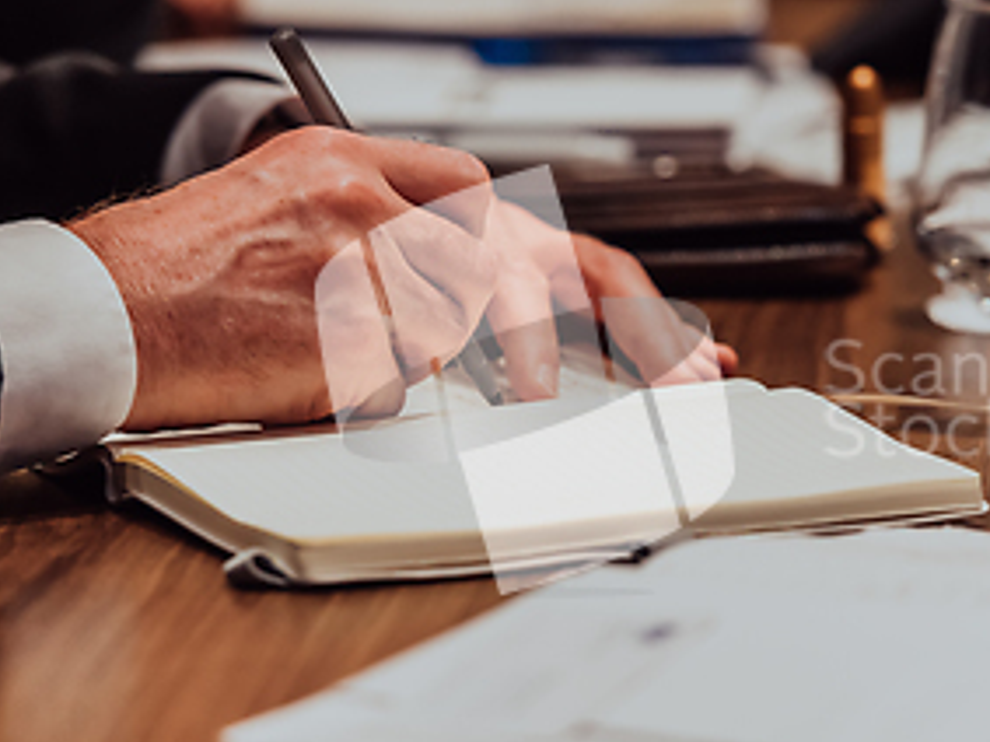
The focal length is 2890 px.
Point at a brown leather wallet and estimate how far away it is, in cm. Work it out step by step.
Pixel: (732, 232)
Edges: (564, 208), (876, 250)
Apparent size = √((876 − 564)² + (250 − 208)²) = 315 px
True size ≈ 11.1 cm
Depth = focal length × true size ÷ apparent size = 2890 × 11.1 ÷ 315 = 101.8 cm
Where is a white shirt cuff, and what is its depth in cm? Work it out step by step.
Pixel: (47, 337)
Edges: (19, 222), (78, 446)
Apparent size = √((78 − 19)² + (446 − 222)²) = 232 px
True size ≈ 6.3 cm
Depth = focal length × true size ÷ apparent size = 2890 × 6.3 ÷ 232 = 78.5 cm
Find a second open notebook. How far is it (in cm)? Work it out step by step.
Pixel: (533, 481)
Edges: (113, 488), (974, 474)
Apparent size = √((974 − 113)² + (488 − 474)²) = 861 px
True size ≈ 22.5 cm
Depth = focal length × true size ÷ apparent size = 2890 × 22.5 ÷ 861 = 75.5 cm
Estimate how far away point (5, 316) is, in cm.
78.1
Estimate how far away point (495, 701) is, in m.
0.633
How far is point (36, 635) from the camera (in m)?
0.698
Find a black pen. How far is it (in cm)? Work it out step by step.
Pixel: (337, 117)
Edges: (278, 29), (488, 404)
Apparent size = √((488 − 278)² + (404 − 29)²) = 430 px
True size ≈ 13.1 cm
Depth = focal length × true size ÷ apparent size = 2890 × 13.1 ÷ 430 = 88.0 cm
